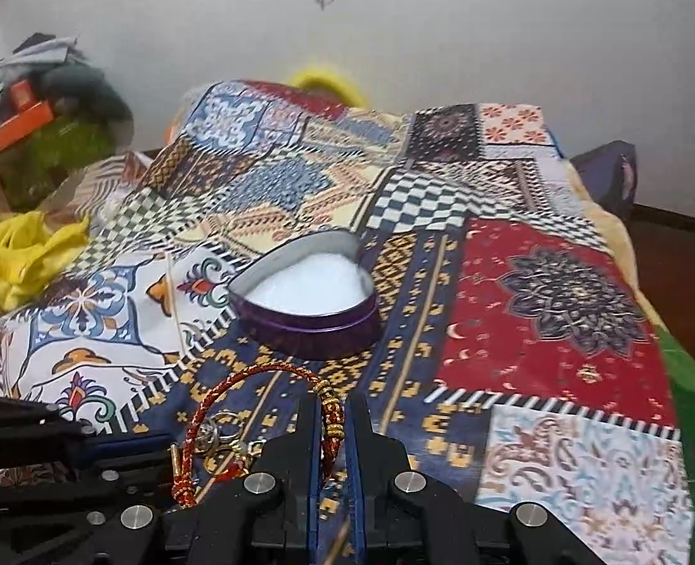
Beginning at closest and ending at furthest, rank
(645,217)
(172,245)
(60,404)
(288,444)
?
(288,444)
(60,404)
(172,245)
(645,217)

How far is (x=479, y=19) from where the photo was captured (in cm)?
107.3

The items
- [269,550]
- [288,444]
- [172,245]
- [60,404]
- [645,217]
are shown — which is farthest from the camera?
[645,217]

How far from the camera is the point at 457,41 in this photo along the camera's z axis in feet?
3.755

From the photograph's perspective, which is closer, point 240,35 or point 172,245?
point 172,245

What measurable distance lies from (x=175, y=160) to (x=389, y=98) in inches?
39.40

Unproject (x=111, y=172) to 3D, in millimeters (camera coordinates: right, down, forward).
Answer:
(-679, -336, 966)

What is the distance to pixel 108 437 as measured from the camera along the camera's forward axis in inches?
5.86

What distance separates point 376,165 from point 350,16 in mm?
1080

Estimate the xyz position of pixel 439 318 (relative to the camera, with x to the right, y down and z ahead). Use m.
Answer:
(0.059, 0.022, 0.246)

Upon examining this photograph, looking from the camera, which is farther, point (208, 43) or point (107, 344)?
point (208, 43)

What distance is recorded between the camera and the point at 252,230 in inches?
13.34

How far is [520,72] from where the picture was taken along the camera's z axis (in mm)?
1162

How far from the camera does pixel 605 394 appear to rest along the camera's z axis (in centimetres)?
17.6

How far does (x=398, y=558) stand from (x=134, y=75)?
1.863m

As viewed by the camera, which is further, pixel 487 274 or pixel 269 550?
pixel 487 274

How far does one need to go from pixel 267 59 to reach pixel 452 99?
0.698 m

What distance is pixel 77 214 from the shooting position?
2.848 feet

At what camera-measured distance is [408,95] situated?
1.314 metres

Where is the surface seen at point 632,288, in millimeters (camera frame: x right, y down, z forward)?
(243, 0, 269)

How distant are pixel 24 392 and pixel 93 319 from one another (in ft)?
0.248

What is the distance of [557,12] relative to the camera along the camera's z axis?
97.6cm

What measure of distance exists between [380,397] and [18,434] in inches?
7.12
